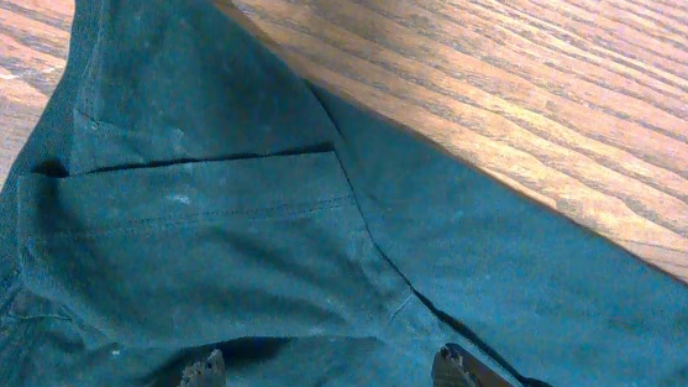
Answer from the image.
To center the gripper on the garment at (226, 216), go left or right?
To center on the garment at (226, 216), the arm must translate left.
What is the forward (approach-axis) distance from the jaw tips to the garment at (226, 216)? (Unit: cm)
The approach depth from the fingertips to the garment at (226, 216) is about 9.3 cm.
